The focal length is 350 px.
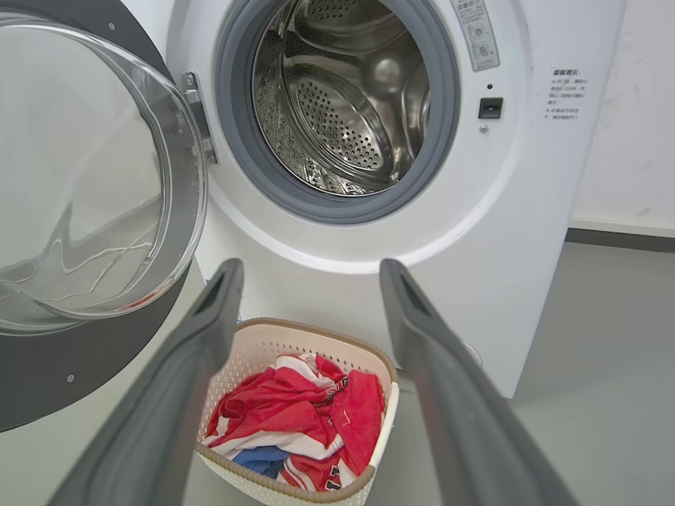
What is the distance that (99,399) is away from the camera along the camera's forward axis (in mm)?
651

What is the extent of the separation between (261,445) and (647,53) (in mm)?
1063

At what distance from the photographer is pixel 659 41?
2.402 feet

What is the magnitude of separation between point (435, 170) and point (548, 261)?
0.577ft

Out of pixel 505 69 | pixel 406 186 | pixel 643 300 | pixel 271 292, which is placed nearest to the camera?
pixel 505 69

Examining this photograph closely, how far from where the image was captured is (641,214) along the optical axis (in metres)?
0.92

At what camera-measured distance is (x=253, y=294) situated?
0.69 metres

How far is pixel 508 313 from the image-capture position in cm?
50.7

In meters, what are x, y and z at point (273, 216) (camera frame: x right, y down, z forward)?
(-0.110, -0.063, 0.585)

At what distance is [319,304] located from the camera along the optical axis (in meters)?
0.64

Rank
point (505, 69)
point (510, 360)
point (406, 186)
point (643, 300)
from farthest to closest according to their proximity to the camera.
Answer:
point (643, 300), point (510, 360), point (406, 186), point (505, 69)

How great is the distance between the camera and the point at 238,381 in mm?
619

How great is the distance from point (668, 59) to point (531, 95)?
0.67m

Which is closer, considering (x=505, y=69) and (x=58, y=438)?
(x=505, y=69)

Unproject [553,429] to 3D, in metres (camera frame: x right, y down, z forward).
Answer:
(0.345, 0.284, 0.583)

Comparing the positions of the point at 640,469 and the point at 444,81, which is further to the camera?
the point at 640,469

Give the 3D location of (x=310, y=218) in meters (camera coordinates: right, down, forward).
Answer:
(-0.046, -0.056, 0.561)

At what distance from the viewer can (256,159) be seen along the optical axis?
55.3 cm

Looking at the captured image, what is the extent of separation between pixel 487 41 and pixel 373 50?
44.0 centimetres

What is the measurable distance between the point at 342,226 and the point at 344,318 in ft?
0.59

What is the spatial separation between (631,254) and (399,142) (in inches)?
26.84

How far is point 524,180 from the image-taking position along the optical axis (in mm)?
403
